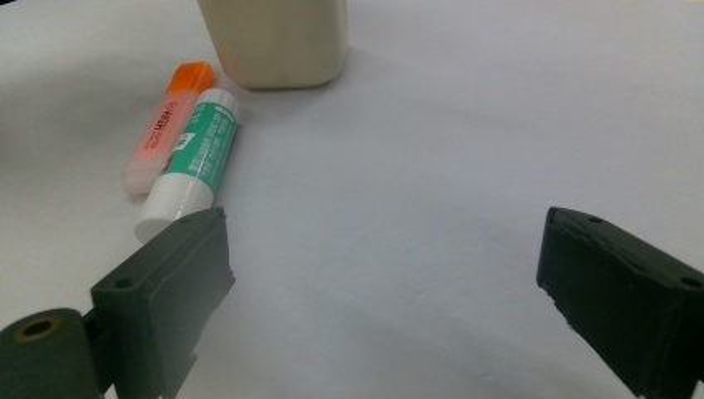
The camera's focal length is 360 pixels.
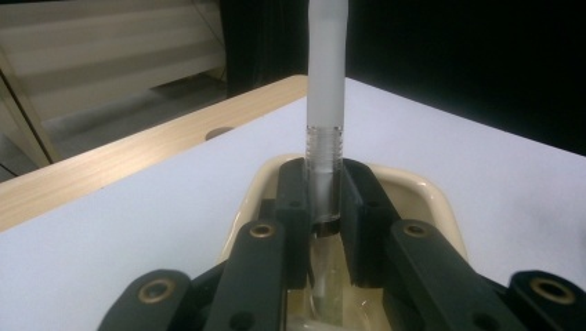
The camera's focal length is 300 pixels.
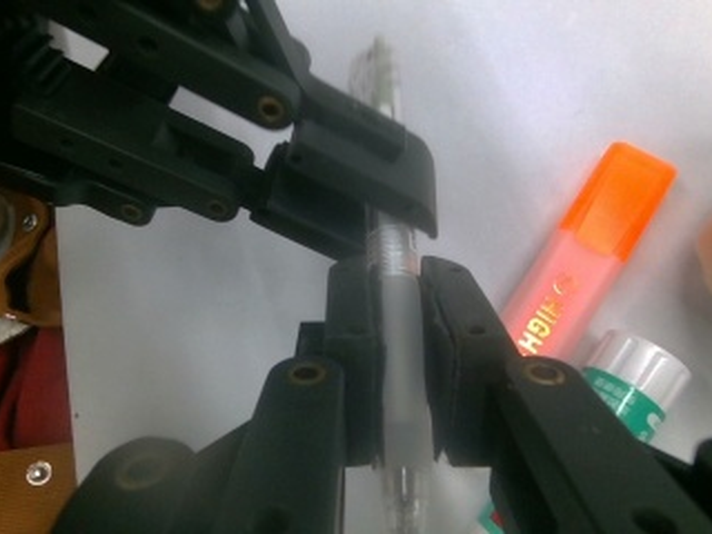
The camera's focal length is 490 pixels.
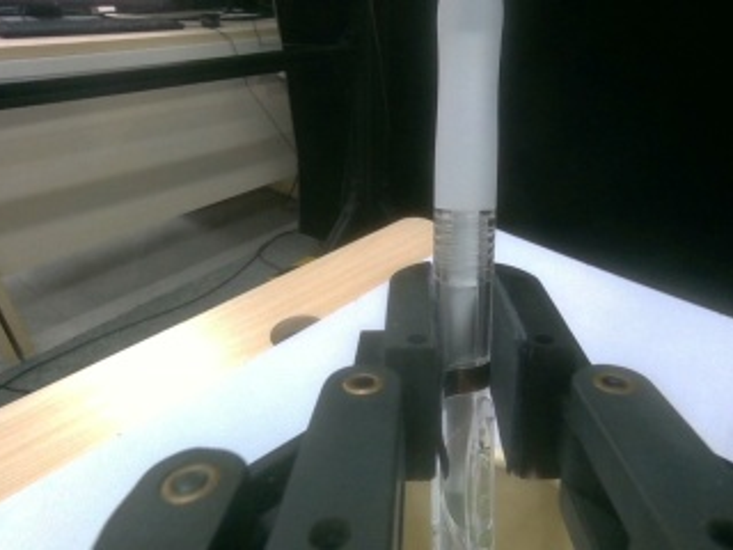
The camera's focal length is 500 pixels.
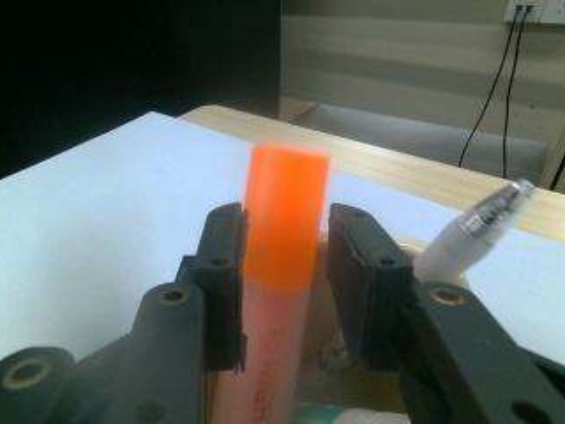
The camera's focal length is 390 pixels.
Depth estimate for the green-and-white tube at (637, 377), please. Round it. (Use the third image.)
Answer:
about 13 centimetres
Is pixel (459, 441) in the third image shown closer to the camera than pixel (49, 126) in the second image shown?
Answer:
yep
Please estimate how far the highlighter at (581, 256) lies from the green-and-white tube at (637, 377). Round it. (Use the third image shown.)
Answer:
about 4 centimetres
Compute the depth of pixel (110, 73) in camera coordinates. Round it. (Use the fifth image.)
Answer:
about 80 centimetres
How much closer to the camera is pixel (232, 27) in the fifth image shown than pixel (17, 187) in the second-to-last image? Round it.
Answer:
16 centimetres
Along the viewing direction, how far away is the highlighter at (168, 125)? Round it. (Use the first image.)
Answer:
about 20 centimetres
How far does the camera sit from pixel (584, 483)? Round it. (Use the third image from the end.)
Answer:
about 5 centimetres
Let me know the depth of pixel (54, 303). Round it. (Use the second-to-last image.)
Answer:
about 154 centimetres
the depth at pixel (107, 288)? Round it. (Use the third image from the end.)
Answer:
about 19 centimetres
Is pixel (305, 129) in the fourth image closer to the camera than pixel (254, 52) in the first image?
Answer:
nope
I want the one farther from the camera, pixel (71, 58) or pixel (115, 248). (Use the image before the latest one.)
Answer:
pixel (115, 248)
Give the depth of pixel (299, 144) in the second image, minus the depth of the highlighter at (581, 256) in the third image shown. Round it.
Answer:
19 centimetres
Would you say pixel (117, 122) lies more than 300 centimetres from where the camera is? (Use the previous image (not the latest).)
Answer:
nope
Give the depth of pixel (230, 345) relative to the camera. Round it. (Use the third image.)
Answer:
about 18 centimetres
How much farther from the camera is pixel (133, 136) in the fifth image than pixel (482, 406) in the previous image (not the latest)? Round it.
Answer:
37 centimetres
